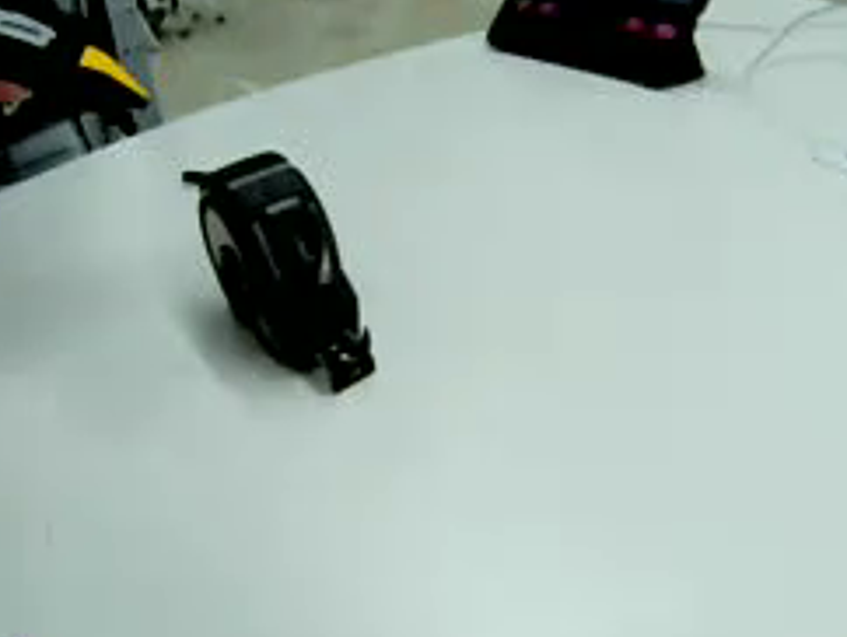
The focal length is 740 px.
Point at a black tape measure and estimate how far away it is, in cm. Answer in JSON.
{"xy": [274, 250], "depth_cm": 30.8}
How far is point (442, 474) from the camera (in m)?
0.28
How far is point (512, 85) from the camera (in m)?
0.62
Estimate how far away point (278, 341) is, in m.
0.33
